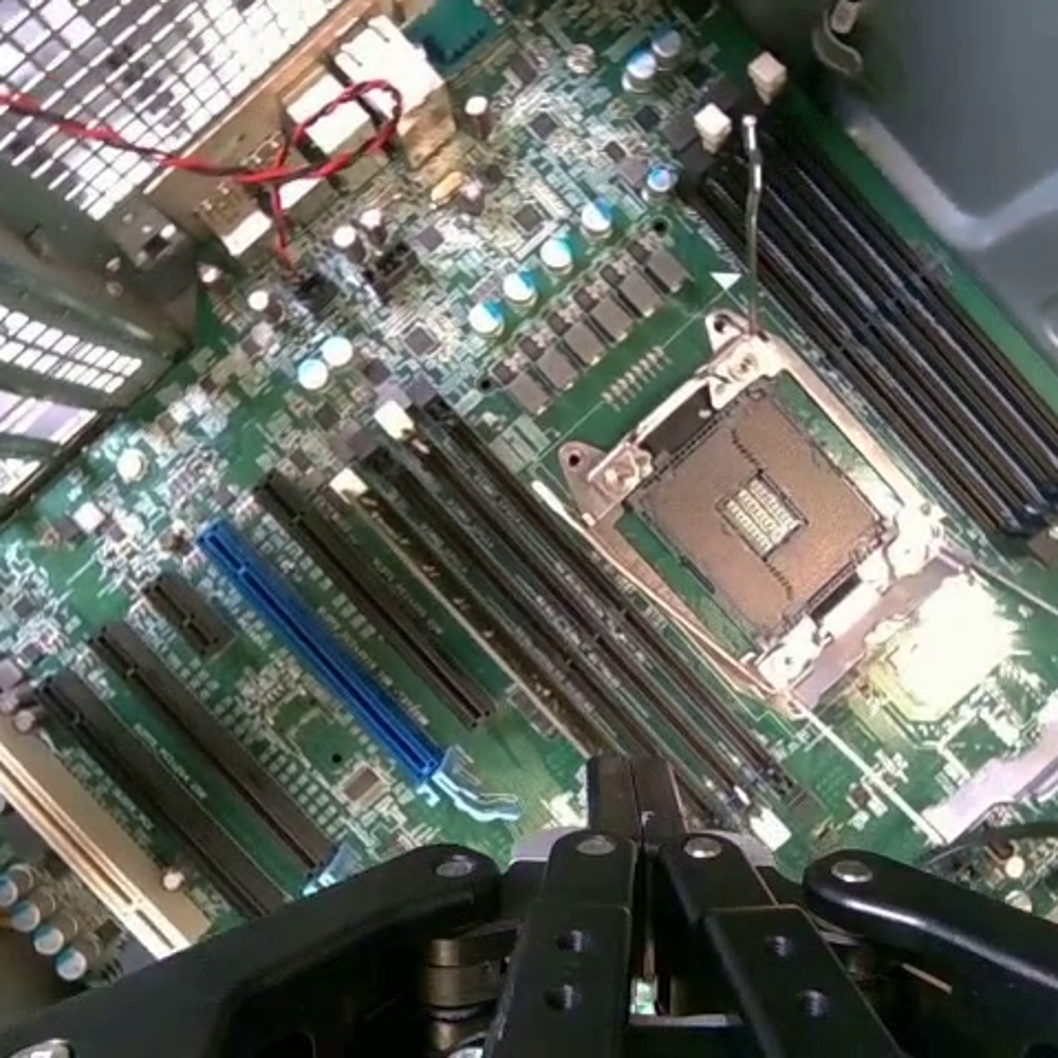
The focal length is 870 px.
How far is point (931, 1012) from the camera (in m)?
0.094
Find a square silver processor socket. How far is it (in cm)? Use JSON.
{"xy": [774, 516], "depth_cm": 24.6}
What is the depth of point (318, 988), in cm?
8.6
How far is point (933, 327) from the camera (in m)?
0.245
